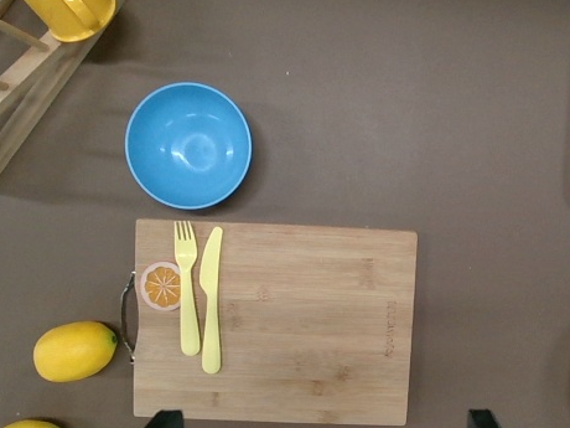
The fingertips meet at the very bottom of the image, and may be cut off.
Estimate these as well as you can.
Question: How close are the fingertips to the pale yellow plastic fork, distance-wise?
(1) 215mm (2) 880mm (3) 435mm (4) 106mm
Answer: (3) 435mm

